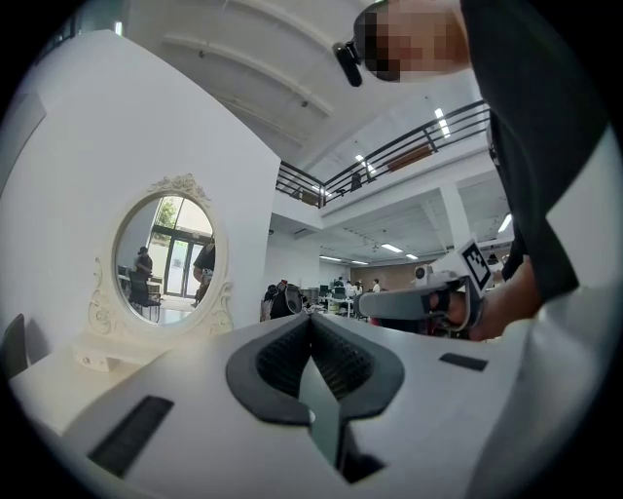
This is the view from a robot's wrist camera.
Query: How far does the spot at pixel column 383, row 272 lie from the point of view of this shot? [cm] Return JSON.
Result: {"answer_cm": 551.0}
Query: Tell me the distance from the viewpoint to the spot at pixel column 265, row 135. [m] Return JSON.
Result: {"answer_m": 3.748}
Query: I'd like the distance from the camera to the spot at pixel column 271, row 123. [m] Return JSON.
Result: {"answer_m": 3.344}
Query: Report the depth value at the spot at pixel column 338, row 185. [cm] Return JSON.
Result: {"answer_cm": 361.9}
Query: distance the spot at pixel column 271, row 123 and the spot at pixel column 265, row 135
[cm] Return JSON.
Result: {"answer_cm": 49.6}
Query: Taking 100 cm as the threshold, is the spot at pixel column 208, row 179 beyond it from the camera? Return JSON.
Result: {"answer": false}
